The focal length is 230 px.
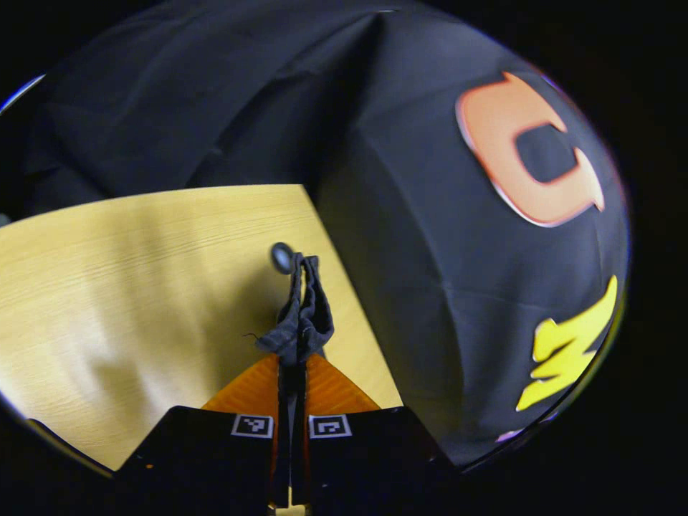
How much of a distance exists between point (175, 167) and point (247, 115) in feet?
0.773

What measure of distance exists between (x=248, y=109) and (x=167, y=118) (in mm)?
175

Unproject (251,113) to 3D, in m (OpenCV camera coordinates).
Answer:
(-0.167, -0.337, 0.350)

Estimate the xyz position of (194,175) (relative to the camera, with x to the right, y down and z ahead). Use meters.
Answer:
(-0.364, -0.246, 0.453)

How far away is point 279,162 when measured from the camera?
371mm

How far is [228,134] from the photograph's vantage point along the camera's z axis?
1.264 ft

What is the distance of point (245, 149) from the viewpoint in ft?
1.315

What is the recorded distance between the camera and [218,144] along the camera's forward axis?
401 millimetres

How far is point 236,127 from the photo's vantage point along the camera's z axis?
37.4 cm

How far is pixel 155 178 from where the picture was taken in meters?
0.397

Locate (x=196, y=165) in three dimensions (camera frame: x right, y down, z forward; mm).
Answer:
(-346, -265, 430)

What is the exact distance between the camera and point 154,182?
0.406 meters

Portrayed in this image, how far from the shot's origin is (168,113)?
26.5 centimetres

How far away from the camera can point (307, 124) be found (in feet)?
1.043
